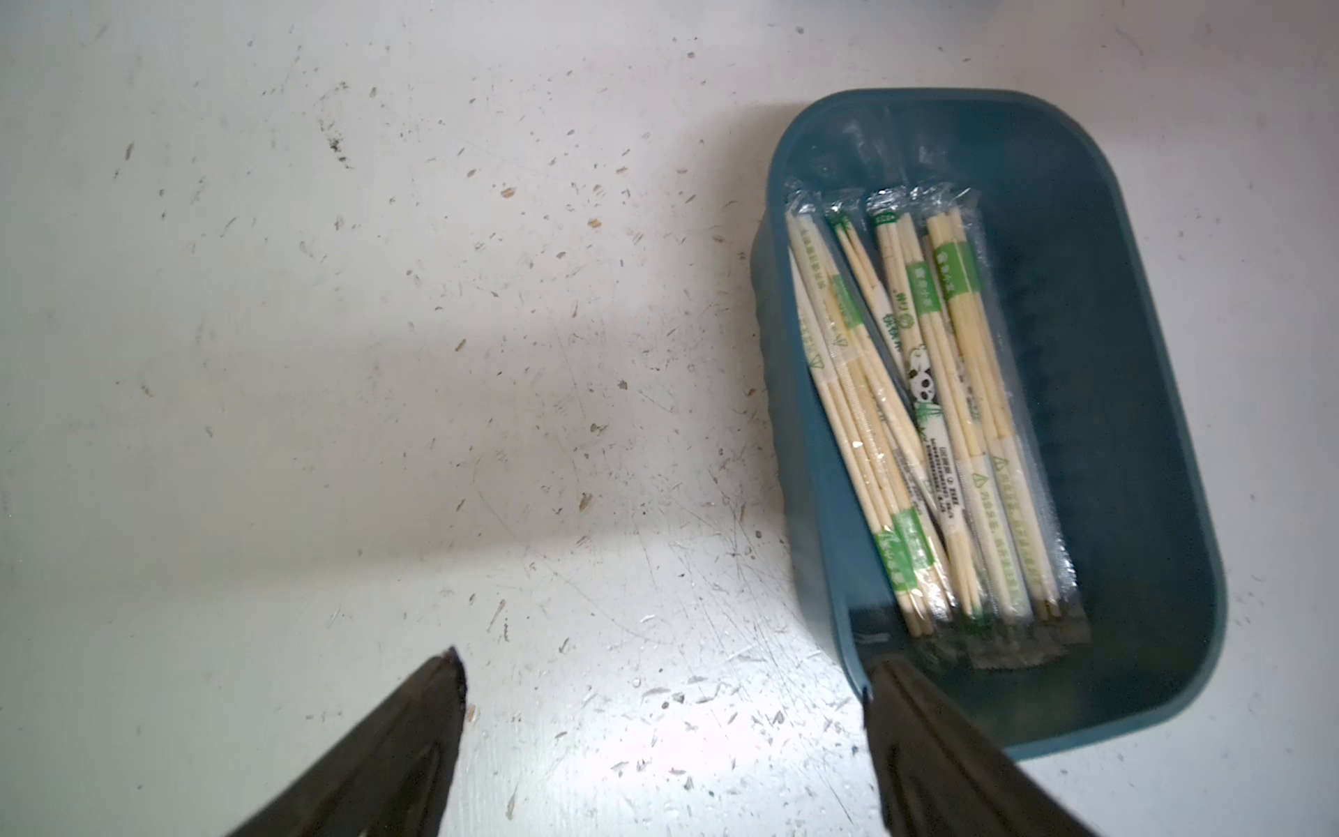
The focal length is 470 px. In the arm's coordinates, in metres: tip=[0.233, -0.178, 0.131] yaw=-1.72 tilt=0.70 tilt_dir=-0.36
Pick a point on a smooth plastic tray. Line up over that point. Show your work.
Smooth plastic tray: pixel (992, 141)
Spot straight below the gripper: (623, 592)
Offset right in the image ≈ 0.171 m
Offset up in the image ≈ 0.197 m
Image right, in the arm's axes = (cos(yaw), sin(yaw)) = (cos(-1.72), sin(-1.72)) = (-0.149, -0.989)
Image up, in the arm's axes = (-sin(yaw), cos(yaw)) = (0.989, -0.149)
Move = offset right * image right + offset up * image up = 0.171 * (-0.149, -0.989) + 0.197 * (0.989, -0.149) = (0.169, -0.198) m
Goal = tip + move = (0.233, -0.178) + (0.169, -0.198) = (0.402, -0.376) m
Length of the move = sqrt(0.169^2 + (-0.198)^2) = 0.260 m
Already lined up (within 0.02 m)? 0.260 >= 0.02, so no
